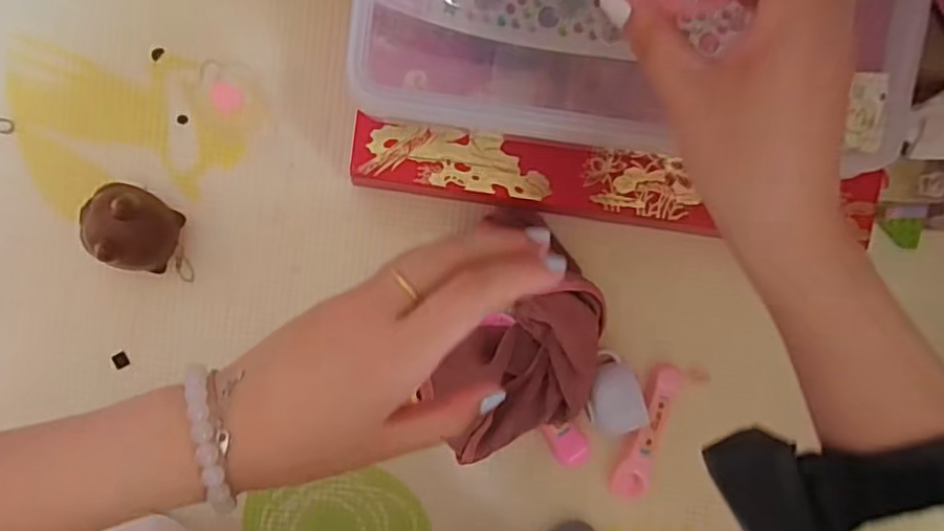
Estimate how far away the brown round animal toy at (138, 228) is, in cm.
41.3
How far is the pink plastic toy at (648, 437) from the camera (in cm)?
46.6
